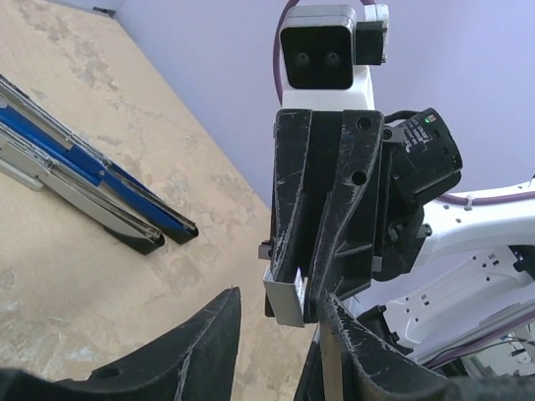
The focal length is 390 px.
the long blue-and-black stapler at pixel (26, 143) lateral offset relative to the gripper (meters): 0.268 to the left
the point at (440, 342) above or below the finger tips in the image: below
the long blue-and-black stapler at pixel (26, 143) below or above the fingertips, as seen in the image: above
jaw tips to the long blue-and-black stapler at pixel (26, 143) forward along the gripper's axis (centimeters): 24.8
